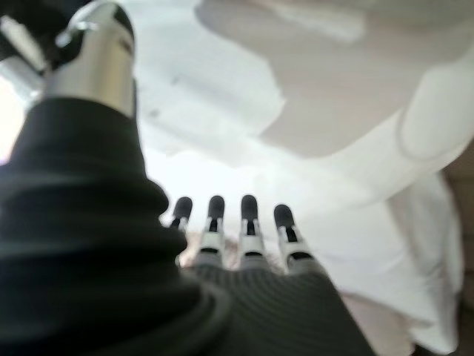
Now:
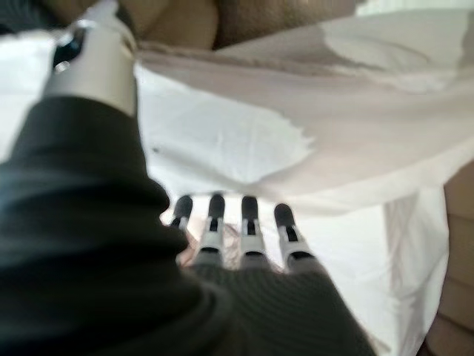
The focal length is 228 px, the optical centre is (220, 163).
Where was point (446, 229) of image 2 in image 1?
[447, 193]
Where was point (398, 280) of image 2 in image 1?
[419, 259]
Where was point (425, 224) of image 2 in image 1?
[426, 196]
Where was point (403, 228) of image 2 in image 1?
[408, 208]
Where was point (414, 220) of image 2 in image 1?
[415, 196]
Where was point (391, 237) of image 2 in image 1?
[400, 221]
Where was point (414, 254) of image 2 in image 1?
[425, 228]
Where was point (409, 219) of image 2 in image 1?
[411, 197]
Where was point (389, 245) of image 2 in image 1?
[401, 229]
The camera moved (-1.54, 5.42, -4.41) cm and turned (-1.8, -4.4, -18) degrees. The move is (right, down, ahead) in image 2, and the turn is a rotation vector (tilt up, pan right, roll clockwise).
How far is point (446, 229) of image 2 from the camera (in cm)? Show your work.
Match in image 1: (447, 193)
Lens distortion: too large to triangulate
Estimated depth ~ 49.2 cm
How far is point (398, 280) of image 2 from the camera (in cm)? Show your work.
Match in image 1: (419, 259)
Lens distortion: too large to triangulate
Estimated depth ~ 50.9 cm
